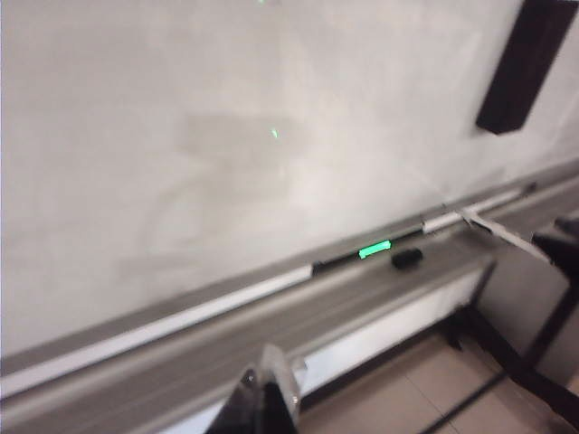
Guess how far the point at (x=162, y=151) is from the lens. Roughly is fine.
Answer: About 24 cm.
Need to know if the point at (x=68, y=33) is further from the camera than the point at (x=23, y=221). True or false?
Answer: False.
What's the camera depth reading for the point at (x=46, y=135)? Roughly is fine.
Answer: About 20 cm.
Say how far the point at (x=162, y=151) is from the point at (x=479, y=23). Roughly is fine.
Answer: About 28 cm.
